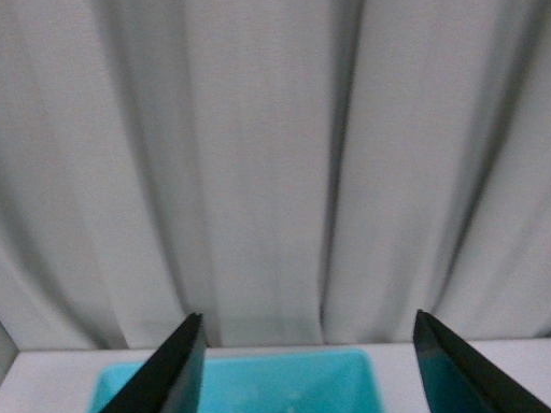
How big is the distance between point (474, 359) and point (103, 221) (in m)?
0.340

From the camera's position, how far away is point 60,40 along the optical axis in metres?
0.279

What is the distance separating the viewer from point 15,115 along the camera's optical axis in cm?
32.6

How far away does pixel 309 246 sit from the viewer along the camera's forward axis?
0.387 meters

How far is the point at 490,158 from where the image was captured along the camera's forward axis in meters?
0.370

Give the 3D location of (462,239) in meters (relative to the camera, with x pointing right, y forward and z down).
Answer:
(0.178, 0.413, 0.032)

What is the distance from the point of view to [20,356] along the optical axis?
50.4 centimetres

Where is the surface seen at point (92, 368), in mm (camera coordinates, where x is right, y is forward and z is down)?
(-216, 490, 191)

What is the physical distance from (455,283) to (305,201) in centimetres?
19.2

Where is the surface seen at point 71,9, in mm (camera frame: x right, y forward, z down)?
(-127, 268, -123)

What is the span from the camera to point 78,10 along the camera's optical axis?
0.269 metres

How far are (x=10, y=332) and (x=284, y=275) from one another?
34.3 centimetres

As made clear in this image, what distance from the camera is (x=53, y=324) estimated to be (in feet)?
1.541

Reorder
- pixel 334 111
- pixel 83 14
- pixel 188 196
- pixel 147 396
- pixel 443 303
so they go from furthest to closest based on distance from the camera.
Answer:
pixel 443 303 > pixel 188 196 > pixel 334 111 > pixel 83 14 > pixel 147 396

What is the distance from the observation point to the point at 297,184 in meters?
0.346

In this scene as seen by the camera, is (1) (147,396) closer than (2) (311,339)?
Yes

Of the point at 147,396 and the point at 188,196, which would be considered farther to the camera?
the point at 188,196

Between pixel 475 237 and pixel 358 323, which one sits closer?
pixel 475 237

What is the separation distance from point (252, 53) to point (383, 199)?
0.534 ft

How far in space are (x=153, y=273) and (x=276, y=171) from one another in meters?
0.163

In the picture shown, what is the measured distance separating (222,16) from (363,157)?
5.72 inches

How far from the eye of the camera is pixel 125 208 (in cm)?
35.5

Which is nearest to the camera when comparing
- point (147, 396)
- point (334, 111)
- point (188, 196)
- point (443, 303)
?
point (147, 396)
